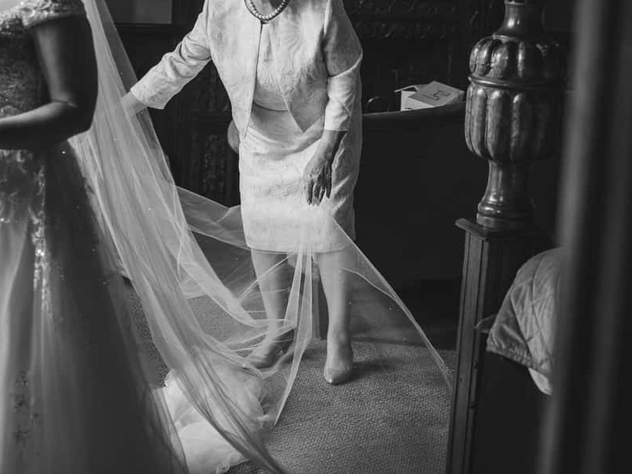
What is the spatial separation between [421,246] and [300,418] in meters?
1.25

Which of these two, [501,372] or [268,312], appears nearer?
[501,372]

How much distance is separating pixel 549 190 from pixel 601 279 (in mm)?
5235

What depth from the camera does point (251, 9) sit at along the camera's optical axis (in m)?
3.86

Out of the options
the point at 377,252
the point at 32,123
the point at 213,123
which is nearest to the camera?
the point at 32,123

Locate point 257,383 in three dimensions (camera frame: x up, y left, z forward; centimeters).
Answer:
(-48, 19, 380)

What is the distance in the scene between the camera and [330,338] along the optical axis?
4.05 m

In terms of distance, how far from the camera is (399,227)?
462cm

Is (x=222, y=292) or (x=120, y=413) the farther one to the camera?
(x=222, y=292)

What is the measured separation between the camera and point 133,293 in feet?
13.4

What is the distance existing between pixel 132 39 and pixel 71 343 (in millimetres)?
3923

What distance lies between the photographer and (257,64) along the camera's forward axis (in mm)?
3869

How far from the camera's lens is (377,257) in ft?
15.1

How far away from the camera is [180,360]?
9.51ft

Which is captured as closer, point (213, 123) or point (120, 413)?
point (120, 413)

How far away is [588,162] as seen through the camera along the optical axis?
23cm

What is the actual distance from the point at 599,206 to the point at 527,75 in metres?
2.47

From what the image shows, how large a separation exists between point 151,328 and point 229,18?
1.41m

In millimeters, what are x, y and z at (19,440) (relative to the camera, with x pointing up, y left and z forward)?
(-422, 615, 2358)

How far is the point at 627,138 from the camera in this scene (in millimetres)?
230

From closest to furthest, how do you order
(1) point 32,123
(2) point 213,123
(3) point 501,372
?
(1) point 32,123, (3) point 501,372, (2) point 213,123

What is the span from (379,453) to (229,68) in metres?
1.41

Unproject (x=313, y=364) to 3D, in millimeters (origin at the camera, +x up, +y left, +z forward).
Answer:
(-458, 10, 4158)
